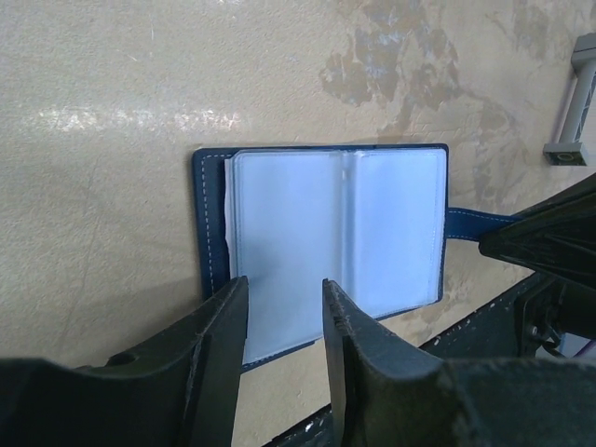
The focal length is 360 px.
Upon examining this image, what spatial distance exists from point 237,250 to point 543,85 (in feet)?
1.135

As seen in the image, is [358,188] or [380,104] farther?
[380,104]

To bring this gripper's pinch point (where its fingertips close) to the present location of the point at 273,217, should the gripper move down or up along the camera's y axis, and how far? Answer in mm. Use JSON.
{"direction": "up", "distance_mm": 28}

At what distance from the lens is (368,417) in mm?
54

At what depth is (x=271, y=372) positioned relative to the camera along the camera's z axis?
186 millimetres

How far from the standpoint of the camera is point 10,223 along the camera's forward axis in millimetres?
113

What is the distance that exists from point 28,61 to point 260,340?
0.436 feet

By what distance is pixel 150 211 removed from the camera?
138mm

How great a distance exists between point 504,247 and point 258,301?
0.511 ft

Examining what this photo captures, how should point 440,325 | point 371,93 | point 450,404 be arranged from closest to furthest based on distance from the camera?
point 450,404, point 371,93, point 440,325

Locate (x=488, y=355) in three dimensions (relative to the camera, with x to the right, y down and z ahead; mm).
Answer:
(171, 119, 334)

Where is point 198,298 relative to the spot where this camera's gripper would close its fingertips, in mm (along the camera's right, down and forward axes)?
(-37, 6, 7)

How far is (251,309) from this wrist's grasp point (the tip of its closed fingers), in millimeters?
23

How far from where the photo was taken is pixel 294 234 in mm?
169

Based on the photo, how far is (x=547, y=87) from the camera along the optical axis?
34.6cm

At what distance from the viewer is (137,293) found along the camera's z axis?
139 mm

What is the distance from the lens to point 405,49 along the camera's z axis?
21.5 cm

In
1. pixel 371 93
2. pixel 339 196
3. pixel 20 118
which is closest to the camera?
pixel 20 118

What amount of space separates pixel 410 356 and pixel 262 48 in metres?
0.140

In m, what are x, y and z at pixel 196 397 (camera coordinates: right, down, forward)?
(-0.022, 0.034, 0.073)

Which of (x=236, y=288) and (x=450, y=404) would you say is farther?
(x=236, y=288)

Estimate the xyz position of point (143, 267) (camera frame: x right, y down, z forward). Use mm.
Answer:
(-62, 16, 140)

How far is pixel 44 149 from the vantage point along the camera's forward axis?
0.379 ft

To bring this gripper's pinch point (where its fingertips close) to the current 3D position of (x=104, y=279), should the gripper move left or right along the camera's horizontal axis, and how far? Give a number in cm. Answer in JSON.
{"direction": "left", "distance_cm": 6.5}

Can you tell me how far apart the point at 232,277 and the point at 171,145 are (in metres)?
0.059

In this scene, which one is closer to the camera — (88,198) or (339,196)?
(88,198)

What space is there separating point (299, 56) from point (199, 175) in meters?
0.076
